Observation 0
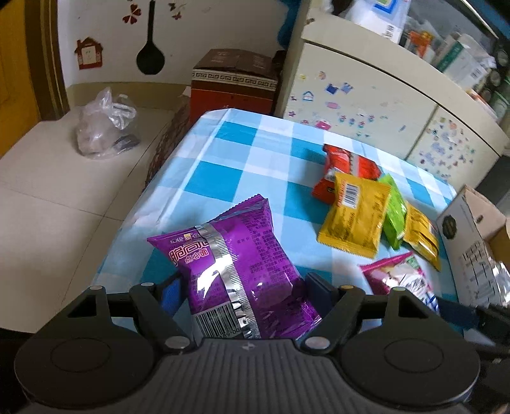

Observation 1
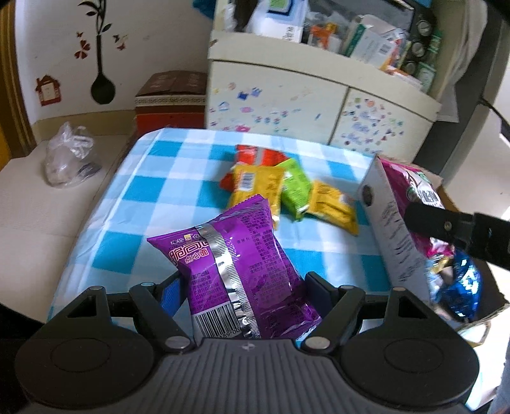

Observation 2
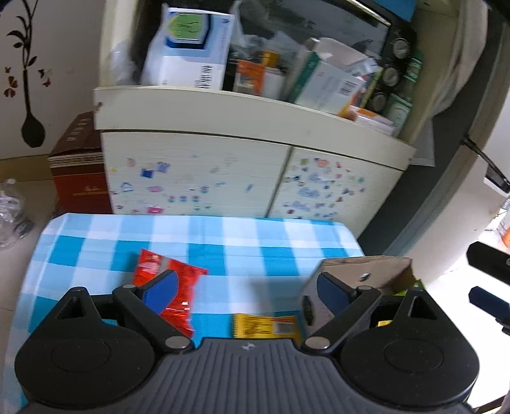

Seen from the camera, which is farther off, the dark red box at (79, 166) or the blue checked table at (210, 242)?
the dark red box
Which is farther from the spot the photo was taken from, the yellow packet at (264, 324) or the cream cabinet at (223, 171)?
the cream cabinet
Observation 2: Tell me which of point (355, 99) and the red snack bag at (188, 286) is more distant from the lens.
point (355, 99)
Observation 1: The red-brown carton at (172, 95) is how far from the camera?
553 millimetres
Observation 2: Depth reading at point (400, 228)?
483 millimetres
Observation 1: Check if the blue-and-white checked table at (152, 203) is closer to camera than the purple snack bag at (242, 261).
no
